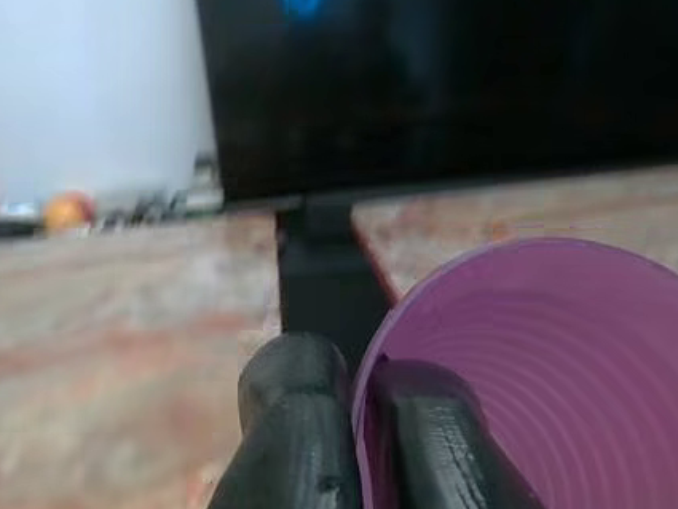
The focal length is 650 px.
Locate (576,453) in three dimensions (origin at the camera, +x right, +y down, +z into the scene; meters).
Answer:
(0.050, 0.042, 0.136)

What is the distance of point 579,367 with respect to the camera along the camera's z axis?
133 mm

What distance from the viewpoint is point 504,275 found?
12.3 centimetres

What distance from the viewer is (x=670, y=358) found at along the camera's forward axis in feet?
0.409

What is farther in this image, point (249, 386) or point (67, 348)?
point (67, 348)

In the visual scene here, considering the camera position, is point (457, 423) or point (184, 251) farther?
point (184, 251)

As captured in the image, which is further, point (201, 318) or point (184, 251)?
point (184, 251)

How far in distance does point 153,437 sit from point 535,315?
323 millimetres

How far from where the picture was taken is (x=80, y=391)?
45.8cm

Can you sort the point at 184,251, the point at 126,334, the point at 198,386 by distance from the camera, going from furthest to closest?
the point at 184,251, the point at 126,334, the point at 198,386

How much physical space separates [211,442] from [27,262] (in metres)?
0.537

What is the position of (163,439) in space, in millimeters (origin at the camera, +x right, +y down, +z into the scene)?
(-111, 116, 391)

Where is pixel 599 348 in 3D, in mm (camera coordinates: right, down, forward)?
(52, 19, 131)

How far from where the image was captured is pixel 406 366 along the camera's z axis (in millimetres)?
91

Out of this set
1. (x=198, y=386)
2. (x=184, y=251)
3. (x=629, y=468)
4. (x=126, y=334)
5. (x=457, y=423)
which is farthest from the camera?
(x=184, y=251)

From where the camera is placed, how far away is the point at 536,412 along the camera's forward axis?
0.452 feet

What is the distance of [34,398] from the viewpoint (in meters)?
0.453

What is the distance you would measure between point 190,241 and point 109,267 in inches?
4.44

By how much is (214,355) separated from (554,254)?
40.6 cm

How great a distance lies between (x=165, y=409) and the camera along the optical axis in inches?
16.69

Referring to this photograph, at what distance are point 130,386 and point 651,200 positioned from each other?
0.669m

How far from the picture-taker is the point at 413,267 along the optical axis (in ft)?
2.107

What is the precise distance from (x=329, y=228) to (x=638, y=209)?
0.367 metres
